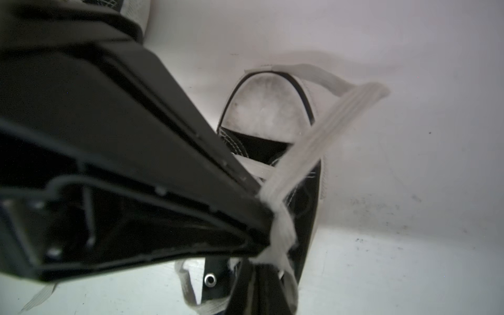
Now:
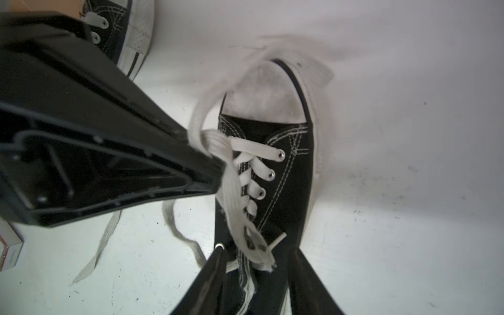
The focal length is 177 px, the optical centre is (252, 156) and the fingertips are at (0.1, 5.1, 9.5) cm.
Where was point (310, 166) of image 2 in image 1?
[315, 191]
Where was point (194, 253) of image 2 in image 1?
[181, 284]
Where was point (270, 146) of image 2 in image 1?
[274, 168]
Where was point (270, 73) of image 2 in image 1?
[279, 88]
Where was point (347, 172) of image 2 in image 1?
[351, 197]
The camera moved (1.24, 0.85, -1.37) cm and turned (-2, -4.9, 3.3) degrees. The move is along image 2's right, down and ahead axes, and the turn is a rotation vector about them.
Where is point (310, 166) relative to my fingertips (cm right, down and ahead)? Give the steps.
Match in image 1: (315, 191)
Lens distortion: small
Without the rotation = (315, 191) rotated by (2, 4.9, -3.3) degrees = (334, 182)
Shift in x = 334 − 310 = 24 px
Pixels from centre = 334 − 252 = 82 px
Depth = (focal length × move right − pixels from centre × move ahead) ÷ shift = (177 × 1.24 − 82 × (-1.37)) ÷ 24 = (219.48 − (-112.34)) ÷ 24 = 331.82 ÷ 24 = 13.8 cm
Right of the camera = (x − centre x) × depth ÷ focal length = (310 − 252) × 13.8 ÷ 177 = 4.5 cm
Down from the camera = (y − centre y) × depth ÷ focal length = (166 − 156) × 13.8 ÷ 177 = 0.8 cm
From the fingertips = (right, down, depth) − fingertips = (4.5, 0.8, 13.8) − (0.1, 5.1, 9.5) = (4.4, -4.3, 4.3) cm
Would the fingertips close on that exact spot? no
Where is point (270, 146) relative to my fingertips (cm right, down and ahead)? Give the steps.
Match in image 1: (274, 168)
Lens distortion: small
Without the rotation = (274, 168) rotated by (2, 4.9, -3.3) degrees = (290, 160)
Shift in x = 290 − 270 = 20 px
Pixels from centre = 290 − 252 = 38 px
Depth = (focal length × move right − pixels from centre × move ahead) ÷ shift = (177 × 1.24 − 38 × (-1.37)) ÷ 20 = (219.48 − (-52.06)) ÷ 20 = 271.54 ÷ 20 = 13.6 cm
Right of the camera = (x − centre x) × depth ÷ focal length = (270 − 252) × 13.6 ÷ 177 = 1.4 cm
Down from the camera = (y − centre y) × depth ÷ focal length = (146 − 156) × 13.6 ÷ 177 = -0.8 cm
From the fingertips = (right, down, depth) − fingertips = (1.4, -0.8, 13.6) − (0.1, 5.1, 9.5) = (1.3, -5.9, 4.1) cm
Would the fingertips close on that exact spot? no
